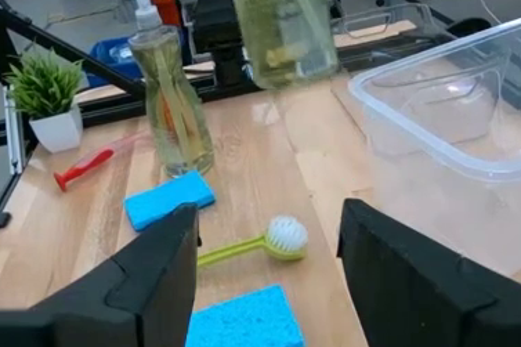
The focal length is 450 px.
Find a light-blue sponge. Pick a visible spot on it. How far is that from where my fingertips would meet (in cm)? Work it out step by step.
Where the fingertips would meet: pixel (265, 218), depth ≈ 10.9 cm
Light-blue sponge: pixel (151, 203), depth ≈ 55.0 cm
Forward = object depth − fingertip depth = 55.0 − 10.9 = 44.1 cm
Right of the fingertips ≈ -9.8 cm
Down from the fingertips ≈ 5.7 cm
Total distance = √(forward² + right² + down²) = √(44.1² + (-9.8)² + 5.7²) = 45.5 cm
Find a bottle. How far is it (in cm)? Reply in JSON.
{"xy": [174, 112], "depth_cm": 57.0}
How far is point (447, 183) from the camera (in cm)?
35.0
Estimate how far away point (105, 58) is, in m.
2.51
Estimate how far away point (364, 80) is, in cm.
43.3
